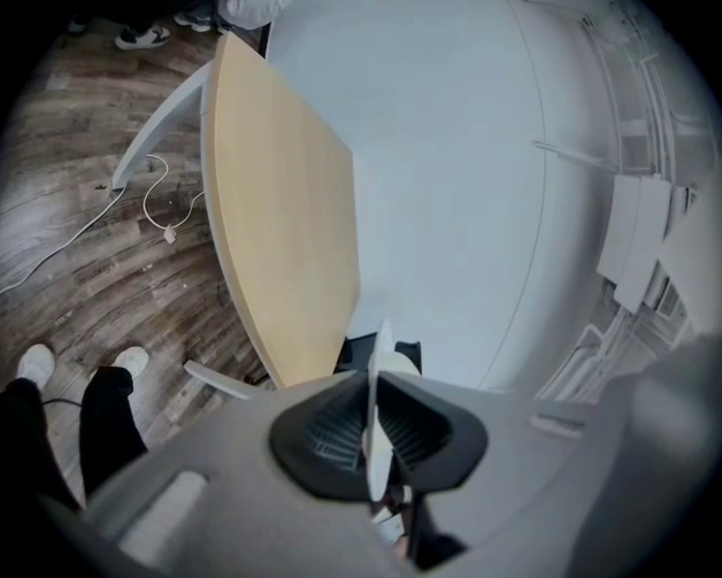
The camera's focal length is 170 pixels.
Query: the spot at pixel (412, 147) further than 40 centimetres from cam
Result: Yes.
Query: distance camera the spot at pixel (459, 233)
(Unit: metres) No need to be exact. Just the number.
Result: 1.10
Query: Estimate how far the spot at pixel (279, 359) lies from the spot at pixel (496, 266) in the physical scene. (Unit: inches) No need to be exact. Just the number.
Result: 61
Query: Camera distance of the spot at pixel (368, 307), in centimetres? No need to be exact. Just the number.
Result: 140
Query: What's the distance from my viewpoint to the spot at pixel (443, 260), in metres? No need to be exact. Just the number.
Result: 1.20
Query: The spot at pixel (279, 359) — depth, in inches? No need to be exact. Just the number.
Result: 14
